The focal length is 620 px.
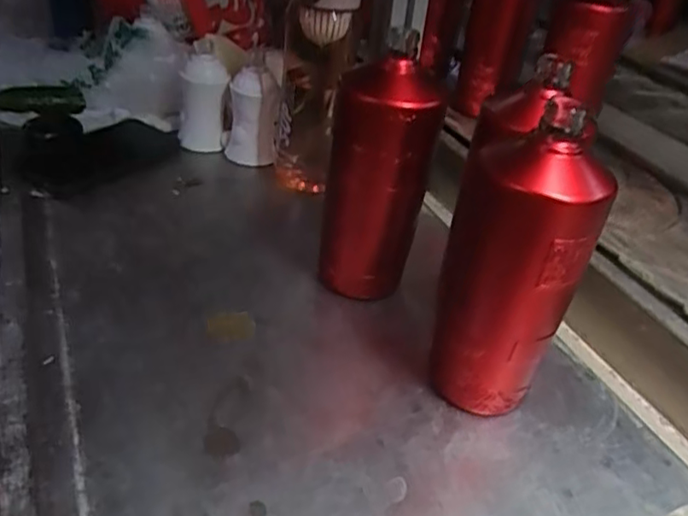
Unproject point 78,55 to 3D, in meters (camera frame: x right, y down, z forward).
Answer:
(-0.406, -0.308, 0.945)

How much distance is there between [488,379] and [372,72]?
0.825 feet

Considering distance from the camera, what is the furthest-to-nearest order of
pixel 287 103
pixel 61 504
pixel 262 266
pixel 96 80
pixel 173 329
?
1. pixel 96 80
2. pixel 287 103
3. pixel 262 266
4. pixel 173 329
5. pixel 61 504

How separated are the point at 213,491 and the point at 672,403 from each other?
37.7 centimetres

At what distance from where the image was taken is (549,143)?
1.210ft

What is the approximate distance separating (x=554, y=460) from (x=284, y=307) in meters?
0.248

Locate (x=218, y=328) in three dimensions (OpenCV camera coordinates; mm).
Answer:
(-104, 58, 512)

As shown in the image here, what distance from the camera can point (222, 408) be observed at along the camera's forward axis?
0.424m

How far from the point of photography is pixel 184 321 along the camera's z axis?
20.36 inches

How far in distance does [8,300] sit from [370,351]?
28.5 centimetres

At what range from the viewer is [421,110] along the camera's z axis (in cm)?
46.5

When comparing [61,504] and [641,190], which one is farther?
[641,190]

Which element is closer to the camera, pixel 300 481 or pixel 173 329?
pixel 300 481

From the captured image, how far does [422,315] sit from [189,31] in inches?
28.12

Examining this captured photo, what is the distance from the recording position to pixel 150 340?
48.2 centimetres

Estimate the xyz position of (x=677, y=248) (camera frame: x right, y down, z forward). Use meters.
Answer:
(0.347, -0.010, 0.644)

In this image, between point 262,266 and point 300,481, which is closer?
point 300,481

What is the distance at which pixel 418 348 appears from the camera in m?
0.498

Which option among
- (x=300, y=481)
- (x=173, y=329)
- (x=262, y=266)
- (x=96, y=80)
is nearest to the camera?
(x=300, y=481)

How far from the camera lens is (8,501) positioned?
345 mm

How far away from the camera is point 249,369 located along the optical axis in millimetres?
460

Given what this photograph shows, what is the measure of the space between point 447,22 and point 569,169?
70.3cm

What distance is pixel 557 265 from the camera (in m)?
0.371
